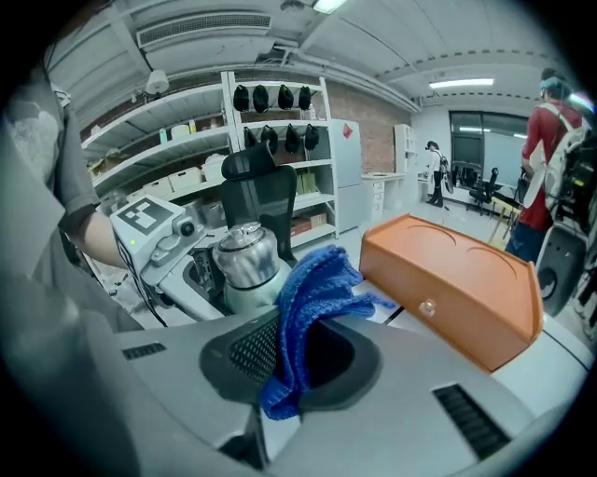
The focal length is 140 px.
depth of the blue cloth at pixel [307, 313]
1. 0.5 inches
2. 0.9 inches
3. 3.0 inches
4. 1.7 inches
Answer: 3.
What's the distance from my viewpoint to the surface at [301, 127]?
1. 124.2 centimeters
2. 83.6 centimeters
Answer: 1.
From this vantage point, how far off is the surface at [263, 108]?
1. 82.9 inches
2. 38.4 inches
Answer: 2.
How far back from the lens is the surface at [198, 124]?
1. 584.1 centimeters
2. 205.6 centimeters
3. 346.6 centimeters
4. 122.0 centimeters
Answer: 4.
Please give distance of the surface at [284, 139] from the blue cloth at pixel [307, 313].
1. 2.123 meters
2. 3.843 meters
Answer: 1.
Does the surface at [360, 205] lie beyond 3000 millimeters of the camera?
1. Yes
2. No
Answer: 2.
